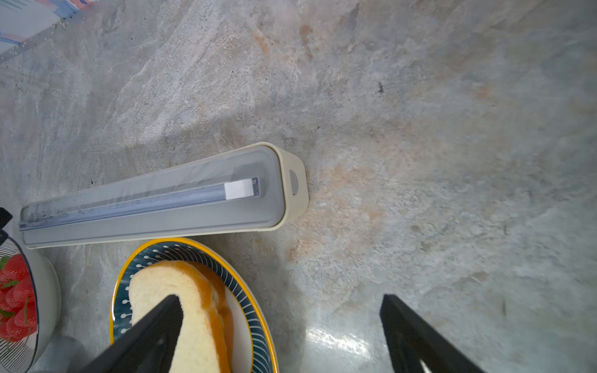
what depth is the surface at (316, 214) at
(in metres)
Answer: Roughly 0.187 metres from the viewpoint.
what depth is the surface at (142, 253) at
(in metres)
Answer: Roughly 0.206 metres from the viewpoint.
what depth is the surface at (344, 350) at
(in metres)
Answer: Roughly 0.181 metres from the viewpoint.
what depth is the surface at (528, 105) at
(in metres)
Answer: Roughly 0.146 metres from the viewpoint.
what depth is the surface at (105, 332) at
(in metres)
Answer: Roughly 0.281 metres from the viewpoint.
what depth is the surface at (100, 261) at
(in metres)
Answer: Roughly 0.284 metres from the viewpoint.
